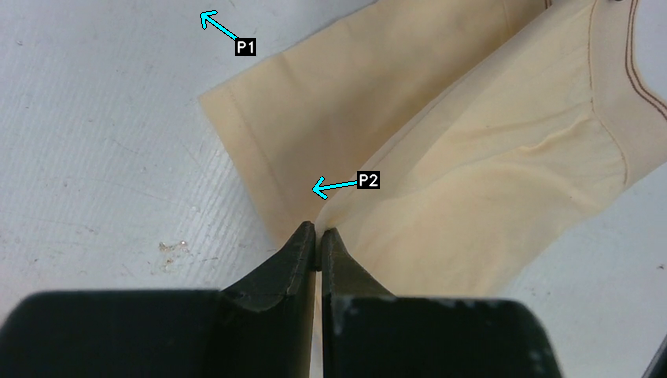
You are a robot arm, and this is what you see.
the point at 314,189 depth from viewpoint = 19.5 cm.
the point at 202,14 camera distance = 17.4 cm.
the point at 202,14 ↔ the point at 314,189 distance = 10.8 cm.
